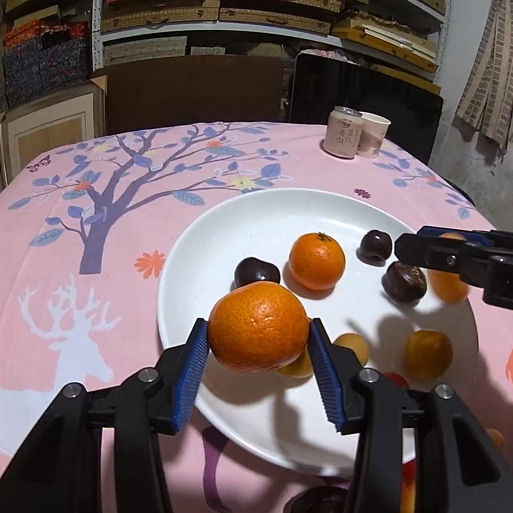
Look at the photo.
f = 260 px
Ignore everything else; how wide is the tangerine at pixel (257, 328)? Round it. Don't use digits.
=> four centimetres
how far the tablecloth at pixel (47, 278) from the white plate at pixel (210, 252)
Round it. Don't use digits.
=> sixteen centimetres
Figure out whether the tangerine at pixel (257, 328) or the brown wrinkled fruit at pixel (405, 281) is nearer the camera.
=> the tangerine
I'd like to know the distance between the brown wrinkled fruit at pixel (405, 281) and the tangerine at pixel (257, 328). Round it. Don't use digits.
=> sixteen centimetres
